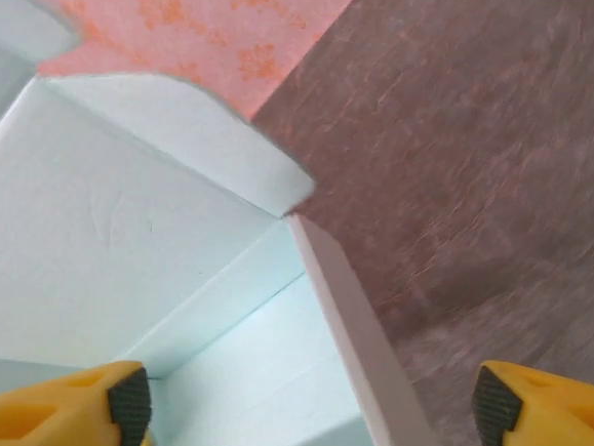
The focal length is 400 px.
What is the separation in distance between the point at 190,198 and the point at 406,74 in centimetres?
26.0

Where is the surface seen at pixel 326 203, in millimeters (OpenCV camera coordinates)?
(29, -19, 383)

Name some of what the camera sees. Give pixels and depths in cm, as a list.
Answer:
- paper box (131,242): 16.3 cm

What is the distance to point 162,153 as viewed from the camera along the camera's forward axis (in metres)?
0.14

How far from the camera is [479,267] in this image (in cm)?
25.1

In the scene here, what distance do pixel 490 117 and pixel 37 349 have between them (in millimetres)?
299

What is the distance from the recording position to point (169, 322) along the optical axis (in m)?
0.21

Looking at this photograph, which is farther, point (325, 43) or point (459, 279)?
point (325, 43)

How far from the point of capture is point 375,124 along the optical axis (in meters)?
0.36

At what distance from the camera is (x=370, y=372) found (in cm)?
13.4

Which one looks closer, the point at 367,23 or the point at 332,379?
the point at 332,379

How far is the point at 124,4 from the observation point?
1.374 ft

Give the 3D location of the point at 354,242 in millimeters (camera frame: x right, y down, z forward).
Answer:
(49, 17, 343)

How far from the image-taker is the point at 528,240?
232 millimetres

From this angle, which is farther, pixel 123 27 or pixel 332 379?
pixel 123 27

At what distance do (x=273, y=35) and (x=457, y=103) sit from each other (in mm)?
258

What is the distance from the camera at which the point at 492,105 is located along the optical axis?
27.3 centimetres

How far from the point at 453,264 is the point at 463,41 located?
17.4cm
